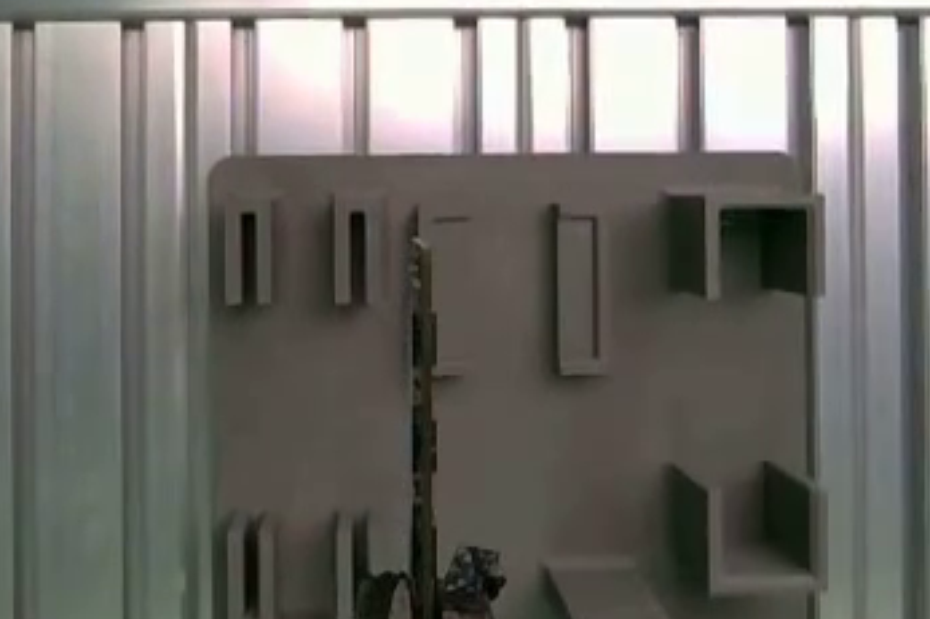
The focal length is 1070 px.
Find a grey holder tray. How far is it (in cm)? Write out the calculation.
Location: (620, 296)
Opposite edges: (216, 443), (808, 438)
Size in pixels = √((808 − 216)² + (443 − 438)²) = 592 px
Real size ≈ 20.7 cm
Depth = focal length × real size / size in pixels = 1070 × 20.7 / 592 = 37.4 cm
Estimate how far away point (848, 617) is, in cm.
37.3
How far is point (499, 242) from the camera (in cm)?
37.1
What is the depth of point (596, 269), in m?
0.358
